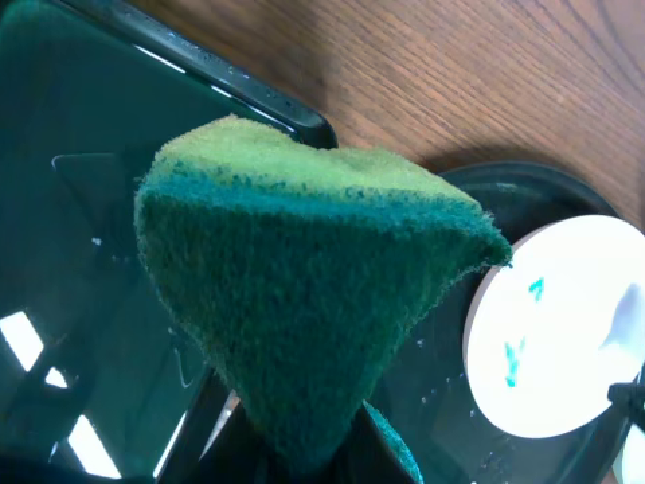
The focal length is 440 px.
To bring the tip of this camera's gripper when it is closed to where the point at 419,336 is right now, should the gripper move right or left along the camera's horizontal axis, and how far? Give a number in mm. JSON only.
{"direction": "right", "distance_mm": 78}

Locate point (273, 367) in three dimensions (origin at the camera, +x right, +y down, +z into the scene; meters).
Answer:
(-0.007, 0.019, 0.064)

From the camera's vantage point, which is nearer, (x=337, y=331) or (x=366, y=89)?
(x=337, y=331)

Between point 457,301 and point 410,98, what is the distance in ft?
0.501

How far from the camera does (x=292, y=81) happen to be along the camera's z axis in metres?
0.263

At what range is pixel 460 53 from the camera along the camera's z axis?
302 millimetres

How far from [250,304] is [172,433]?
25.4cm

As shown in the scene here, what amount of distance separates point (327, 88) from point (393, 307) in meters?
0.233

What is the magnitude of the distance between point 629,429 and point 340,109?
1.362 ft

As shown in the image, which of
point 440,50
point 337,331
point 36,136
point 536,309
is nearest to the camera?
point 337,331

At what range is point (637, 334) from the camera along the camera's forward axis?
1.281 feet

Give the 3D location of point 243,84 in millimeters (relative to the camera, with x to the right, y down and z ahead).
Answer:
(-42, -84, 231)

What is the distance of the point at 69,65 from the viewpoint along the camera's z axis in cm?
21.6

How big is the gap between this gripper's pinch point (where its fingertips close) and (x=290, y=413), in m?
0.030

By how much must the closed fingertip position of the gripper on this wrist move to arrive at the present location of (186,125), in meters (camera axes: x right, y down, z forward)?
(-0.071, -0.099, 0.147)

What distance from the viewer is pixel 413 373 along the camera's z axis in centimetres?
33.2

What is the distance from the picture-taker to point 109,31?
21.8 cm

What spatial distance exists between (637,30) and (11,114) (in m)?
0.444

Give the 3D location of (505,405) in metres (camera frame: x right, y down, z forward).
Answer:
(0.146, 0.131, 0.354)

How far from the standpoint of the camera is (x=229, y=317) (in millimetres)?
63

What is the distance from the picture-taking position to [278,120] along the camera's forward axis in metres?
0.253

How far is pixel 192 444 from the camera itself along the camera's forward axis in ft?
0.887

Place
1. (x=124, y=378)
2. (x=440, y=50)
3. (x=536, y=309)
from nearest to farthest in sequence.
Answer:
(x=124, y=378) → (x=440, y=50) → (x=536, y=309)

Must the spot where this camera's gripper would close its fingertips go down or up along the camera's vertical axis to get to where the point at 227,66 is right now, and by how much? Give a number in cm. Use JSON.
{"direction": "up", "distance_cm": 12.4}

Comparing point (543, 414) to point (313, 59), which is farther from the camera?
point (543, 414)

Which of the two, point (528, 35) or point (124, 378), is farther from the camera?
point (528, 35)

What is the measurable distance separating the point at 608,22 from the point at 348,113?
0.752ft
